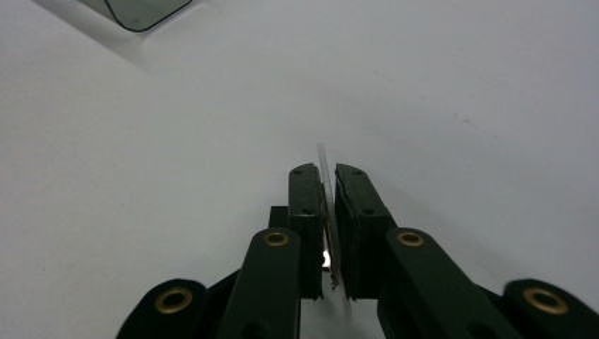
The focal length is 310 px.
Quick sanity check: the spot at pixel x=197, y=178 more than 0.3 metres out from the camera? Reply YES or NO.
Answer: NO
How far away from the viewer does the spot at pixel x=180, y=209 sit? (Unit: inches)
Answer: Roughly 4.9 inches from the viewpoint.
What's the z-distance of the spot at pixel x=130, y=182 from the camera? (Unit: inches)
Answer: Maybe 5.1 inches.
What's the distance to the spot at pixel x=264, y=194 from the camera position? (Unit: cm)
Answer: I'd estimate 12.8 centimetres.
